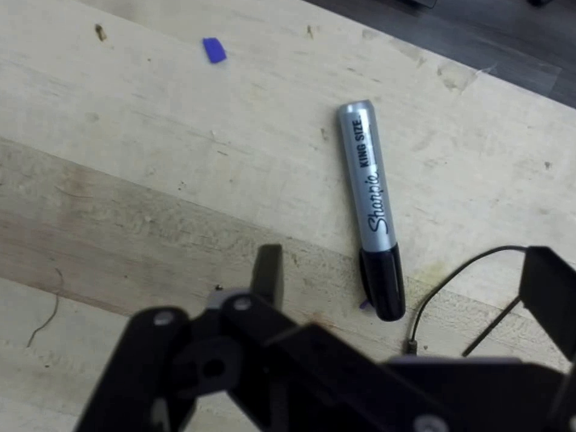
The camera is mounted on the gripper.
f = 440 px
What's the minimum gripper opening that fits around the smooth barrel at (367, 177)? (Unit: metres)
About 0.021 m across.

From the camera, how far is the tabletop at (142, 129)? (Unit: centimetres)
Around 27.1 cm.

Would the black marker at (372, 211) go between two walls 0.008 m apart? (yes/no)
no

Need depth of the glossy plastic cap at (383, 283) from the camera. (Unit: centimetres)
Looks like 27.7 cm.

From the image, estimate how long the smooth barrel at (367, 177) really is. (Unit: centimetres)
13.8 cm or so.

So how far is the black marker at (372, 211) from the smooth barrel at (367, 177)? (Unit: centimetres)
Estimated: 2.0 cm.

